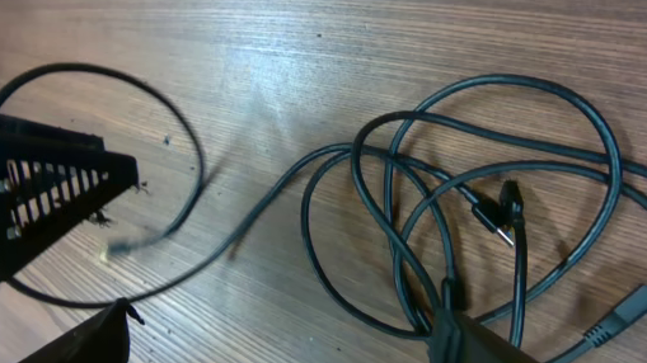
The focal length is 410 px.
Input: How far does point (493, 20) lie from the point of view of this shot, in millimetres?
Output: The camera is 265 mm from point (493, 20).
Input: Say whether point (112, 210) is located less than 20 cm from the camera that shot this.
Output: nope
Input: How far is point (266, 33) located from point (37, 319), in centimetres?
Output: Somewhere around 43.2 cm.
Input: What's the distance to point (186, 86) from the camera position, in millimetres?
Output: Maybe 366 mm.
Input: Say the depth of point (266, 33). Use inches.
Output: Looks like 13.0 in.
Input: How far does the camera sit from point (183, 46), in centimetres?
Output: 36.7 cm or so.
